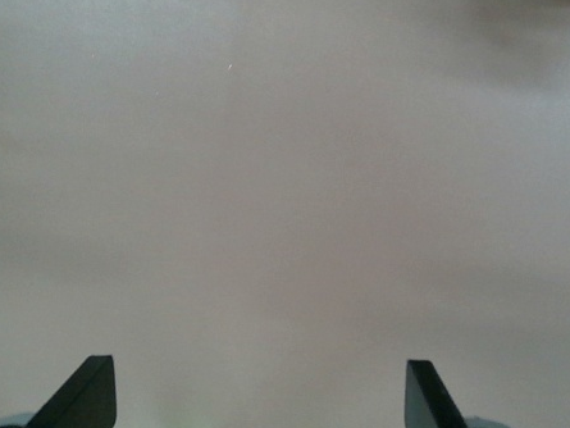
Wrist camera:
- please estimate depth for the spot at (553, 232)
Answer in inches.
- about 24.6 in
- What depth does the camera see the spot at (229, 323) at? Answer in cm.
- about 68.5 cm
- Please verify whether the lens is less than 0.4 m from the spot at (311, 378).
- no
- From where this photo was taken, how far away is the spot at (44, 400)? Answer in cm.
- about 73.4 cm
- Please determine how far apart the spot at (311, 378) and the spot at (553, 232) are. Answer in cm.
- about 37.6 cm
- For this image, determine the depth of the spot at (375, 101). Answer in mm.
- about 604 mm
